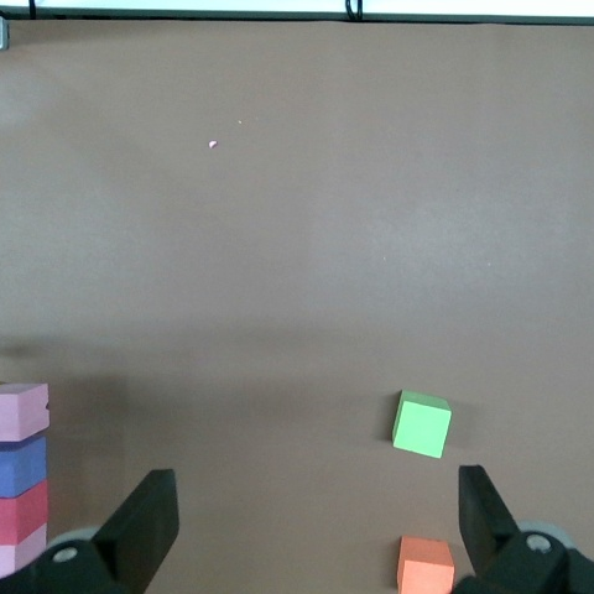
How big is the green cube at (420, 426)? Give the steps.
Actual size: about 7.2 cm
Edges: (414, 451), (428, 395)
Size in the image = sqrt((428 - 414)^2 + (451 - 395)^2) = 58 px
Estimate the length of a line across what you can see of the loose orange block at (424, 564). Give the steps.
Actual size: about 7.0 cm
Edges: (397, 564), (453, 564)
Size in the image = 453 - 397 = 56 px
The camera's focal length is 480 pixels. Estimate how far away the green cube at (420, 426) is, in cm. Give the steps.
Distance from the camera = focal length * actual size / size in the image = 480 * 7.2 / 58 = 59.6 cm
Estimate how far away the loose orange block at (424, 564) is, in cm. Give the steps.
Distance from the camera = focal length * actual size / size in the image = 480 * 7.0 / 56 = 60.0 cm
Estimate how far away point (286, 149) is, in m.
0.62
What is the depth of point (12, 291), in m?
0.64
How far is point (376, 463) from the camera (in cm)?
64.3
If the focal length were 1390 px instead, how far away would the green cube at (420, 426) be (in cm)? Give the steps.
Distance from the camera = focal length * actual size / size in the image = 1390 * 7.2 / 58 = 172.6 cm
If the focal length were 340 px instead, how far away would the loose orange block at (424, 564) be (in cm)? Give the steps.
Distance from the camera = focal length * actual size / size in the image = 340 * 7.0 / 56 = 42.5 cm
